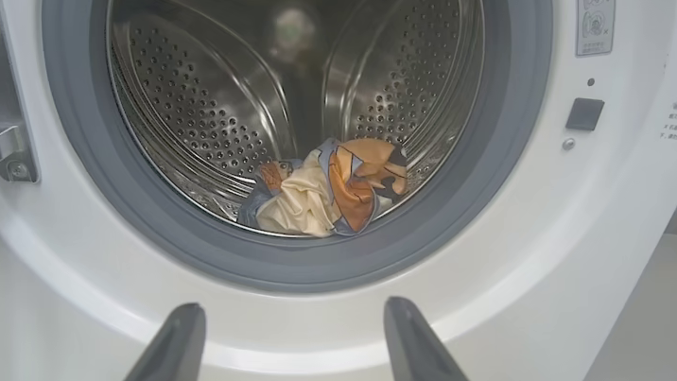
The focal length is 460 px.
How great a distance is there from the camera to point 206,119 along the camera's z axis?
2.182 feet

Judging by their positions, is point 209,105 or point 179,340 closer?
point 179,340

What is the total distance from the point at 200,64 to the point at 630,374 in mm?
835

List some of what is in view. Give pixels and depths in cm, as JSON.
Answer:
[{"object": "steel drum", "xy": [295, 89], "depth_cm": 65.4}]

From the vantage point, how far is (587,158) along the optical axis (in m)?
0.35

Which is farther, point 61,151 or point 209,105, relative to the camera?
point 209,105

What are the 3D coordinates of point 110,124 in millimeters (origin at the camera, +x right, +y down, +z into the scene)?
(-157, -46, 317)

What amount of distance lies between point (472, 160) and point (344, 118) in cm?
33.2

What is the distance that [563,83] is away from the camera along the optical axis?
1.098 ft

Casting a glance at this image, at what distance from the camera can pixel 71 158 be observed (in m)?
0.32

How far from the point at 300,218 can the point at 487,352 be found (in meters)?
0.21

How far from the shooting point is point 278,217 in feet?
1.47

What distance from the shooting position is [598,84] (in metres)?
0.34

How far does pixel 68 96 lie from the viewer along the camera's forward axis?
300mm

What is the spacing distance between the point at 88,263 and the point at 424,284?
27.5 centimetres

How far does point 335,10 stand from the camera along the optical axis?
624 millimetres

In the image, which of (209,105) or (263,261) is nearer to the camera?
(263,261)

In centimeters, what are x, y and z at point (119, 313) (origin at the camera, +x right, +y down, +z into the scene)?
(-18.1, 10.1, 36.1)
